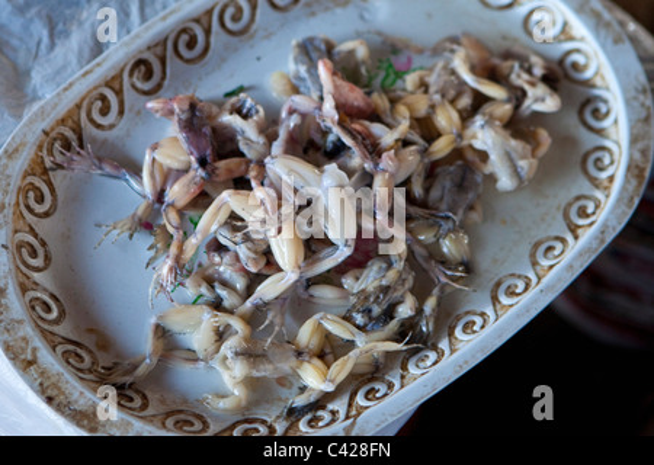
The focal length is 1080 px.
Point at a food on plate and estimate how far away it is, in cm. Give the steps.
Position in the image: (324, 205)
Edge pixels: (111, 371), (551, 66)
Size in pixels = sqrt((551 - 111)**2 + (371 - 66)**2) = 535 px
Physical size ~ 25.0 cm
Depth = focal length * physical size / size in pixels = 1080 * 25.0 / 535 = 50.5 cm
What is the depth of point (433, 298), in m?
0.506
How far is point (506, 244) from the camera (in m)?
0.531
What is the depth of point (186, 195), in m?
0.497
